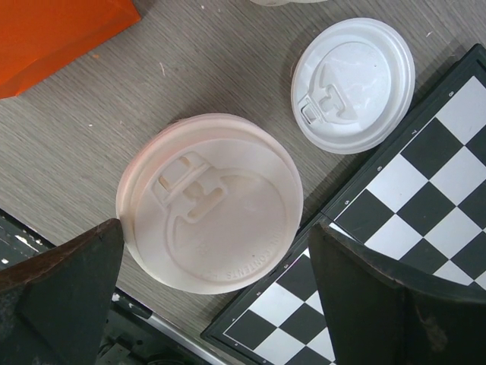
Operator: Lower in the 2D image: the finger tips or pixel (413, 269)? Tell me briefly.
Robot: In the 2D image, pixel (413, 269) appears lower than the finger tips.
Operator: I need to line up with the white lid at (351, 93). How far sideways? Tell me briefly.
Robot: For the white lid at (351, 93): 10 centimeters to the right.
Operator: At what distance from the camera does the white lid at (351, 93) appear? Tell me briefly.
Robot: 24 centimeters or so.
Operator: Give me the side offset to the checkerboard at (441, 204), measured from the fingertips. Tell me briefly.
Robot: It comes to 18 centimeters to the right.
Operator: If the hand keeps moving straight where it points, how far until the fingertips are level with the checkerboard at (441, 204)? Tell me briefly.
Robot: That'd be 8 centimeters.
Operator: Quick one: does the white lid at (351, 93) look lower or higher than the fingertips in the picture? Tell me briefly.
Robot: In the picture, the white lid at (351, 93) appears higher than the fingertips.
